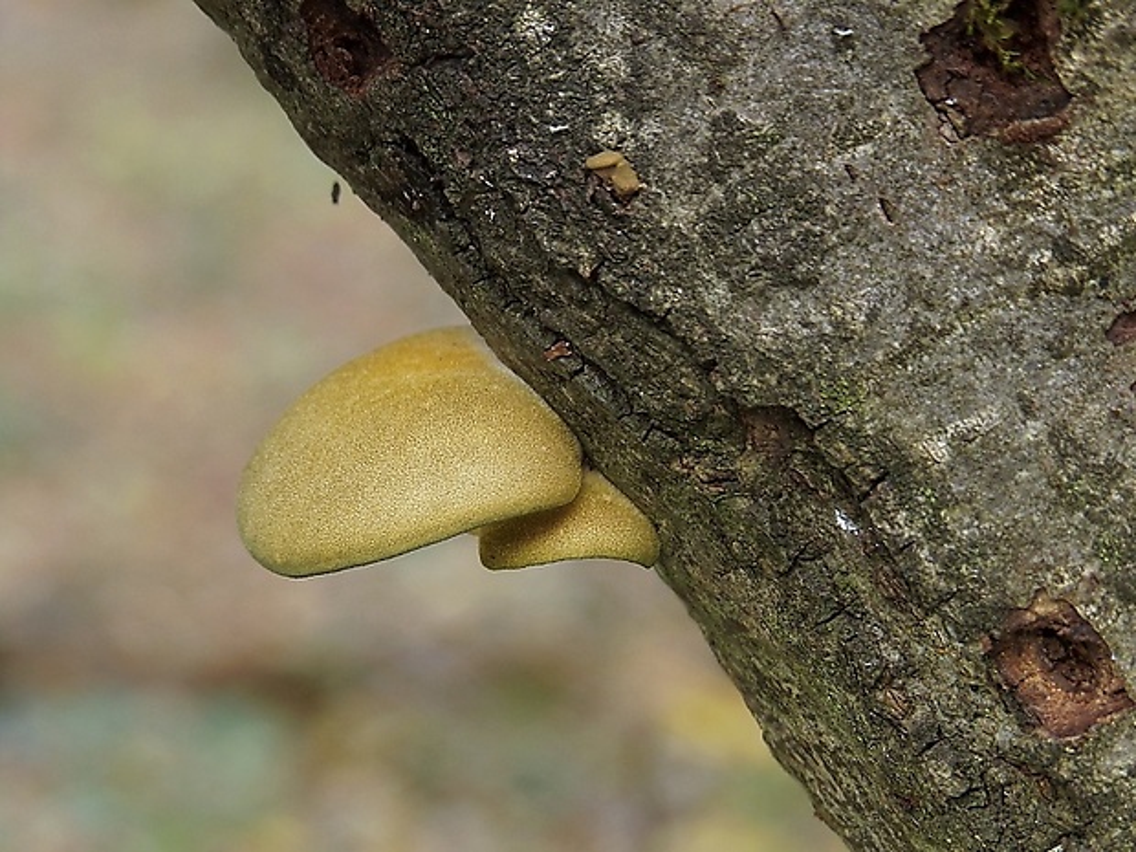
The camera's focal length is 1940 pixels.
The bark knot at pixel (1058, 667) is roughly 19 mm across.
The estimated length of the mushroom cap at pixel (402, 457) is 49 mm.
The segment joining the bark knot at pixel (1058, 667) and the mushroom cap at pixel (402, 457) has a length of 98 mm.
